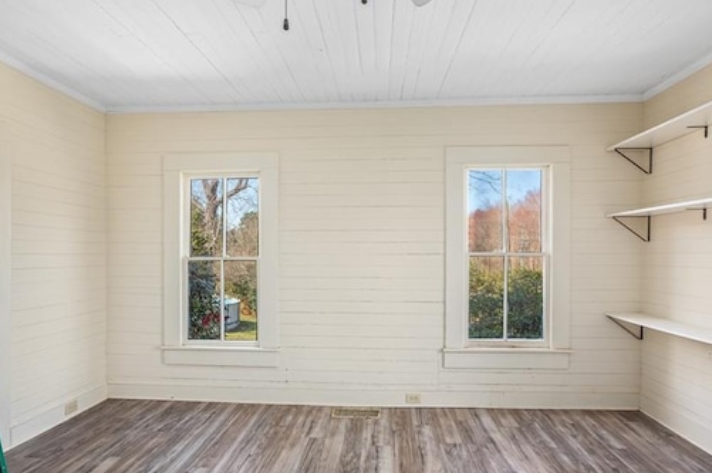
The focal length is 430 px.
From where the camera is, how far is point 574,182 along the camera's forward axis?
3846 mm

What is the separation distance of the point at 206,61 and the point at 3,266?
2024mm

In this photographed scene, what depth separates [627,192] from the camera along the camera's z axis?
150 inches

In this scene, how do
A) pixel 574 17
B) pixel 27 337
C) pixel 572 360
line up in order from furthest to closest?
pixel 572 360 > pixel 27 337 > pixel 574 17

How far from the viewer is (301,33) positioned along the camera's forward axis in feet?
9.09

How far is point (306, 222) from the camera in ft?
13.0

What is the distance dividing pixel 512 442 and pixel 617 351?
1432 mm

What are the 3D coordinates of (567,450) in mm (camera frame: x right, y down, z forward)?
(1482, 1506, 2943)

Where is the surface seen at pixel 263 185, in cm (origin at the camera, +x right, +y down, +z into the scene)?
(-85, -46, 397)

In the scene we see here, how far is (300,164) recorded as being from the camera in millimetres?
3990

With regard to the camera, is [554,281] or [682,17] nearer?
[682,17]

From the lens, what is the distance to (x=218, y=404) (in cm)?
385

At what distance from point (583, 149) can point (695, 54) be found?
992 millimetres

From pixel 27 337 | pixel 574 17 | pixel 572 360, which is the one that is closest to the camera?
pixel 574 17

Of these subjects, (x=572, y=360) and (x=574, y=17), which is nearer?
(x=574, y=17)

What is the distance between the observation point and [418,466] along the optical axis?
272 cm

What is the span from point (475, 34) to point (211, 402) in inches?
144

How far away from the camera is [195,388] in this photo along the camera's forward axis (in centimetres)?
393

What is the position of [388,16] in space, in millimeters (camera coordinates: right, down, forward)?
(189, -1280, 2585)

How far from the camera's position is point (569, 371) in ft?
12.4

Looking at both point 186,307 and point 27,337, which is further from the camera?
point 186,307

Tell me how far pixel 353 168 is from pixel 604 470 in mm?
2956

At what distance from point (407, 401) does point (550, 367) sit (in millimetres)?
1309
